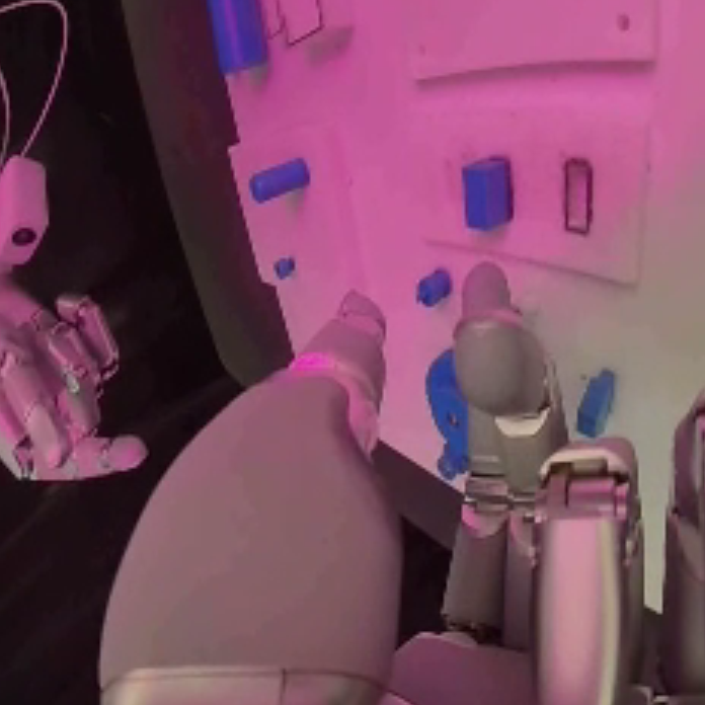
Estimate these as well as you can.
Taking the point at (223, 189) as the reference, the point at (156, 275) is farther away by 61.6 centimetres.
Between the disc at (448, 411) and the point at (223, 189), the distance is 31.8 centimetres.
The estimated depth of the disc at (448, 411) from the camera is 23.2 centimetres.
distance from the point at (323, 265) to the point at (77, 223) is roughly 94.8 centimetres
